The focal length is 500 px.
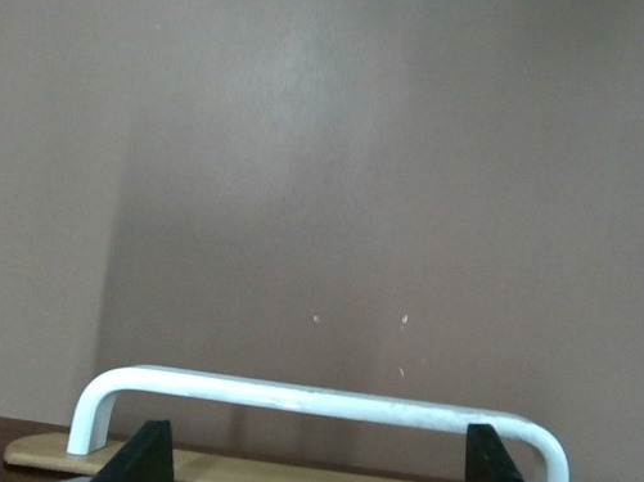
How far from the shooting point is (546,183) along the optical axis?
30.2cm

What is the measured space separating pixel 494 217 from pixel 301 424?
0.175 metres

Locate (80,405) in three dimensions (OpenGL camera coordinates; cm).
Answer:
(-8.1, -5.6, -17.0)

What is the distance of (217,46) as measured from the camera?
0.320 m

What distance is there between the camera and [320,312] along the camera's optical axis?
307mm

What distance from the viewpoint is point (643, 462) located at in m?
0.289

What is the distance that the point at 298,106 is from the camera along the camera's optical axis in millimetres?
314

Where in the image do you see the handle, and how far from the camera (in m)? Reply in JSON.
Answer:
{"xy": [322, 397], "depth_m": 0.167}

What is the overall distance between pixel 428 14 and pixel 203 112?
153mm

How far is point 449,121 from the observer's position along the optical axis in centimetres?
30.8

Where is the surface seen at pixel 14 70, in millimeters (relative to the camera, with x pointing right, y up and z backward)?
(-193, 107, -328)

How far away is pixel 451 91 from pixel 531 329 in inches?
6.12

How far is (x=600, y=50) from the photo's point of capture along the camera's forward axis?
30.3 cm

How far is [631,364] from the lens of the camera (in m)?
0.293

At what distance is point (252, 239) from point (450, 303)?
5.06 inches
